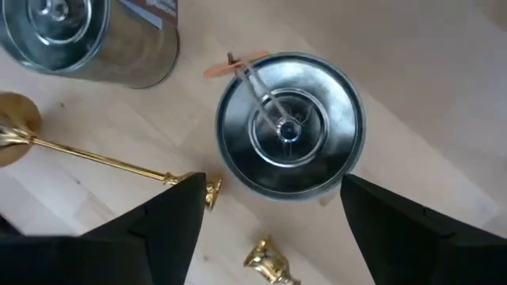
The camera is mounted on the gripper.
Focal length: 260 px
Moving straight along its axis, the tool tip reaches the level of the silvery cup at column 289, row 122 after 2.6 cm.
